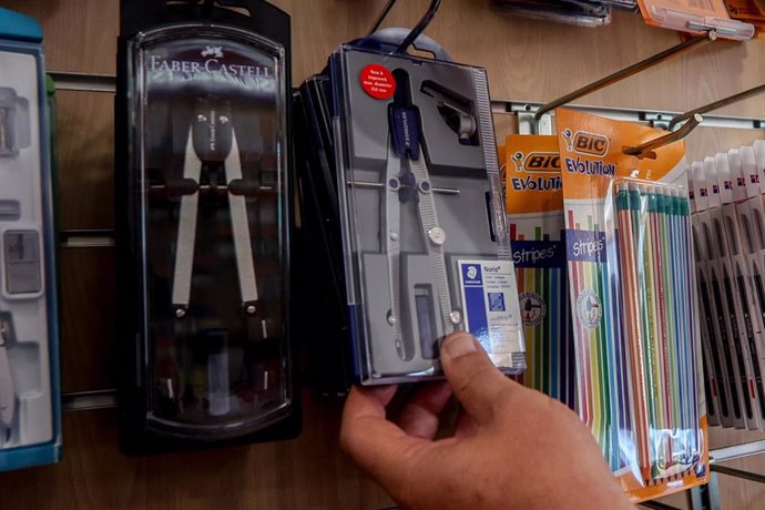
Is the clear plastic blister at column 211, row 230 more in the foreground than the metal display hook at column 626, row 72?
Yes
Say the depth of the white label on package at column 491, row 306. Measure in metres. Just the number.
0.50
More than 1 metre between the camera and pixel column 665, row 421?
No
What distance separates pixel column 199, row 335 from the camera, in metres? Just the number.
0.48
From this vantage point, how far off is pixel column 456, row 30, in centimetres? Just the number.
63
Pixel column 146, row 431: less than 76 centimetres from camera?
Yes
